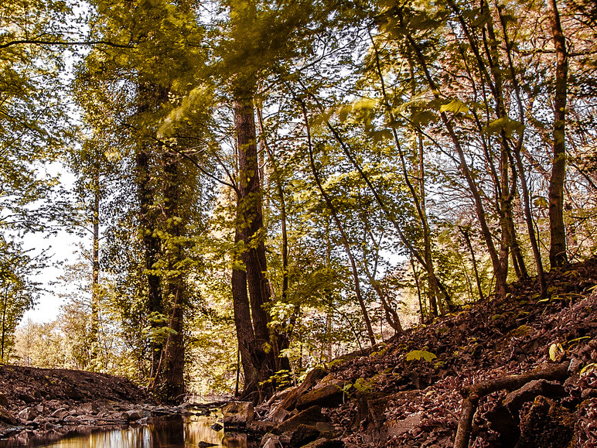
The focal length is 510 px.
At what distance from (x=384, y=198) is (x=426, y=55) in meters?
2.61

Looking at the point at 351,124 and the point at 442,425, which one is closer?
the point at 351,124

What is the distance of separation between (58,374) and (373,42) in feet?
52.8

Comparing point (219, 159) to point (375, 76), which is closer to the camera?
point (375, 76)

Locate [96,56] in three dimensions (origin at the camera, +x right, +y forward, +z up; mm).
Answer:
(-4264, 10214, 3544)

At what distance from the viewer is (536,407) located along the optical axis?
4264mm

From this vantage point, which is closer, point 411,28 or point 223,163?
point 411,28

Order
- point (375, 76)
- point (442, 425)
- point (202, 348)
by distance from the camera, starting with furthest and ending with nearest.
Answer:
1. point (202, 348)
2. point (375, 76)
3. point (442, 425)

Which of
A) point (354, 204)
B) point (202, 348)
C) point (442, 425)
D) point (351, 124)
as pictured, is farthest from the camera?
point (202, 348)

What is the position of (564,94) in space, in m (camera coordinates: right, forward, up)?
(3.03, 7.21, 1.55)

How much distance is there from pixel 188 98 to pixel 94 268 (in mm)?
19217

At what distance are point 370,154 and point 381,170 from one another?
480mm

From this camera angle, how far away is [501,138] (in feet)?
22.9

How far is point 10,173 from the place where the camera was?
46.9ft

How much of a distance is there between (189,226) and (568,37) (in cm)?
1020

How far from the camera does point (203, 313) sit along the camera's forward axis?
1870cm

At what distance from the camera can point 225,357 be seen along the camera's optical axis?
20.9m

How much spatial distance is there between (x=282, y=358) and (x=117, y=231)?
9.91 metres

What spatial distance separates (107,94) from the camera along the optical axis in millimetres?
16992

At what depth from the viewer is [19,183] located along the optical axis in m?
14.6

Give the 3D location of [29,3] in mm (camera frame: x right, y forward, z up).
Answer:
(-5923, 10429, 4902)

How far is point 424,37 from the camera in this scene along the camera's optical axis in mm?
7607

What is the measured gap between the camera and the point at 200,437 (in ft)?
33.4
